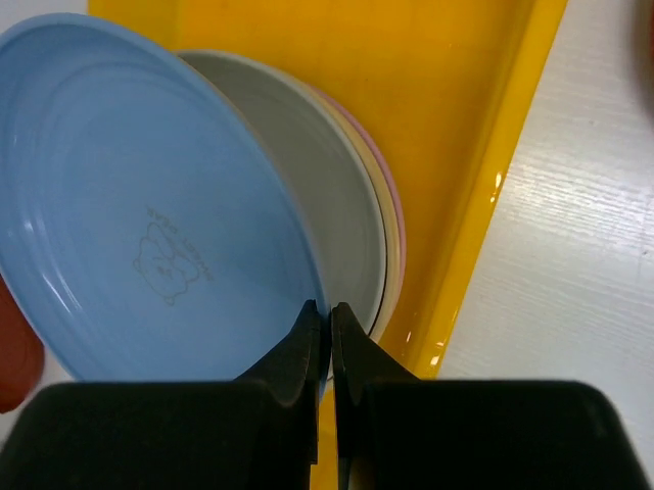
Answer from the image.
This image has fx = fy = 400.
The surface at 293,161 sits 7.4 in from the camera.
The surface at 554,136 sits 8.7 in from the camera.
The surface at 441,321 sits 7.9 in from the camera.
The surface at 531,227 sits 9.2 in from the camera.
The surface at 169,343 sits 7.2 in from the camera.
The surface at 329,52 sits 9.8 in from the camera.
